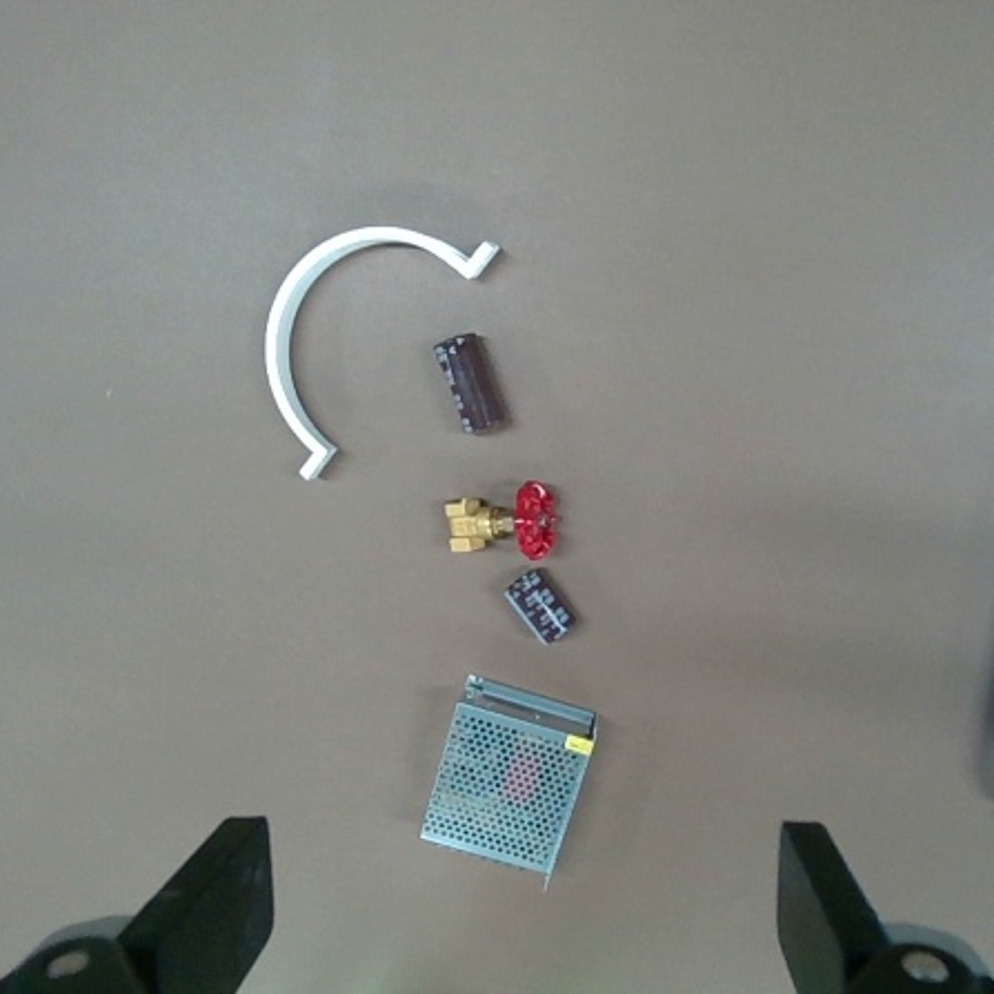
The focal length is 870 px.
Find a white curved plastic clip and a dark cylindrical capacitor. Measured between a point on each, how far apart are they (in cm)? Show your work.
White curved plastic clip: pixel (321, 256), depth ≈ 55.6 cm
Dark cylindrical capacitor: pixel (465, 365), depth ≈ 56.1 cm
Offset across the image ≈ 11.7 cm
Depth offset = 56.1 - 55.6 = 0.5 cm
Total distance = √(offset across the image² + depth offset²) = √(11.7² + 0.5²) = 11.7 cm
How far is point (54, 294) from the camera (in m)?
0.584
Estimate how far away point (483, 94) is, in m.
0.549
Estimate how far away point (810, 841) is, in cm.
14.0
